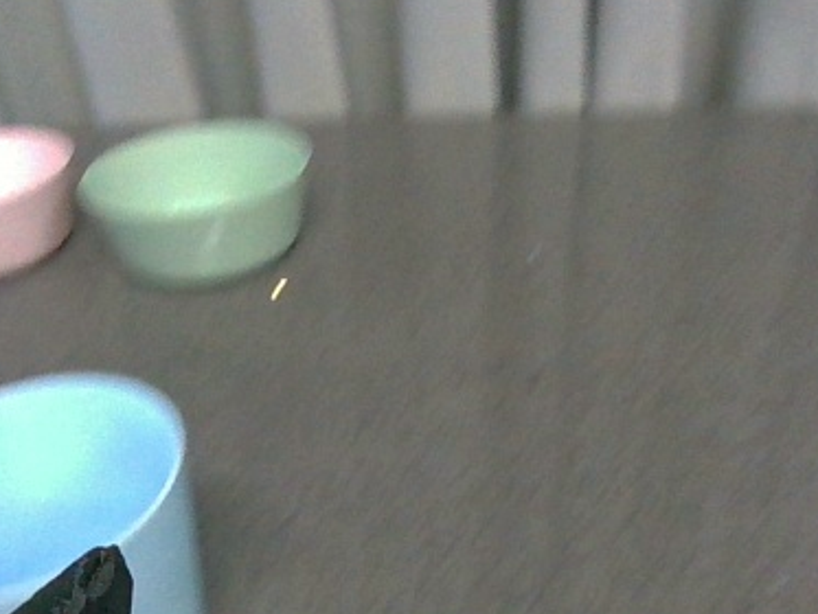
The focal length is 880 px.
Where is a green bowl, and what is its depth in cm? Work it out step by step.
Pixel: (207, 235)
Edge pixels: (96, 221), (304, 186)
Size in pixels = √((304 − 96)² + (221 − 186)²) = 211 px
Physical size ≈ 10.9 cm
Distance = focal length × physical size ÷ size in pixels = 880 × 10.9 ÷ 211 = 45.5 cm
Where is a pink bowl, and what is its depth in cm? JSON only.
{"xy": [3, 215], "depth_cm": 45.7}
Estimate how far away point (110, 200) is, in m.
0.489
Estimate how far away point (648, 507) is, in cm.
31.9
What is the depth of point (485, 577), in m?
0.294
